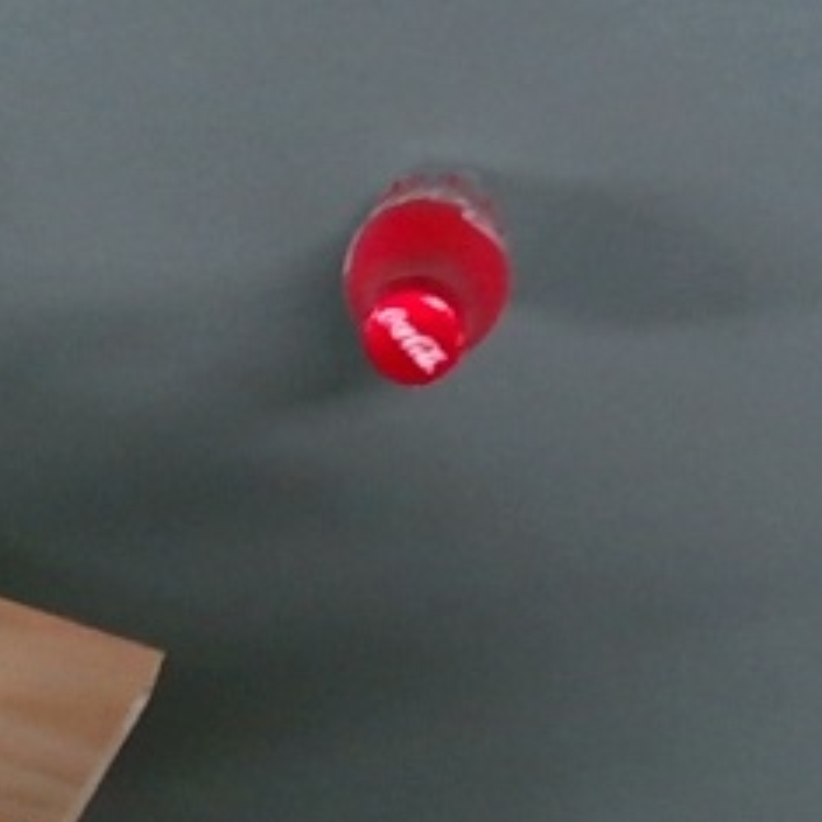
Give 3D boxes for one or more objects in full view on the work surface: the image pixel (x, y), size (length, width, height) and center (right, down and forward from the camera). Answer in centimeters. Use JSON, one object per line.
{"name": "red bottle", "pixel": [424, 278], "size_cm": [4.3, 4.1, 18.1], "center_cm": [0.8, -5.6, 44.4]}

